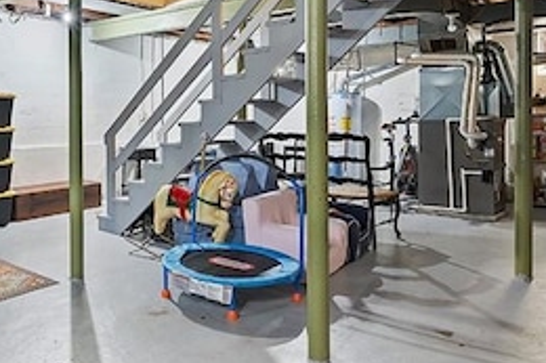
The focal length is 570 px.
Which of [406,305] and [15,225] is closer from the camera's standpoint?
[406,305]

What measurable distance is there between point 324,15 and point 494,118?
5.32 meters

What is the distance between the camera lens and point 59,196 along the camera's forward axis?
21.2ft

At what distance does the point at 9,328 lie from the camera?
3068 mm

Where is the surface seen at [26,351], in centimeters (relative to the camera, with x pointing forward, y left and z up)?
(281, 127, -88)

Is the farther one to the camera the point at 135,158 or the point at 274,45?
the point at 135,158

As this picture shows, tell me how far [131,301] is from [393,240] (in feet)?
10.2

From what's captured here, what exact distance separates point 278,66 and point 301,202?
1.03 m

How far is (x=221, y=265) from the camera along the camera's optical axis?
372 cm

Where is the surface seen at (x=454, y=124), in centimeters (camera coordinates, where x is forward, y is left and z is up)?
(786, -210, 75)

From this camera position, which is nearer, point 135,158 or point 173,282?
point 173,282

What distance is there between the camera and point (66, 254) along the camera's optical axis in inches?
184

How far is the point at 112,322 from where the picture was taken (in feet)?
10.9

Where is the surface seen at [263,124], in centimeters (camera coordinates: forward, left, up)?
(527, 12, 52)

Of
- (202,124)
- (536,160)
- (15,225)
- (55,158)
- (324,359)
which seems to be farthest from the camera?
(536,160)

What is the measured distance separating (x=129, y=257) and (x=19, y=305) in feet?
4.64

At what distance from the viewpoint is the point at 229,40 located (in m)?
4.74

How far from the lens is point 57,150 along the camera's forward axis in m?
6.94

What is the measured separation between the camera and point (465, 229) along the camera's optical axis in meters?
6.81

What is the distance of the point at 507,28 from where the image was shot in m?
8.07

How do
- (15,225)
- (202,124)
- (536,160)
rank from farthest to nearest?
(536,160) > (15,225) > (202,124)

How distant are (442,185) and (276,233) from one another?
3.97 metres

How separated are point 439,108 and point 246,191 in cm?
418
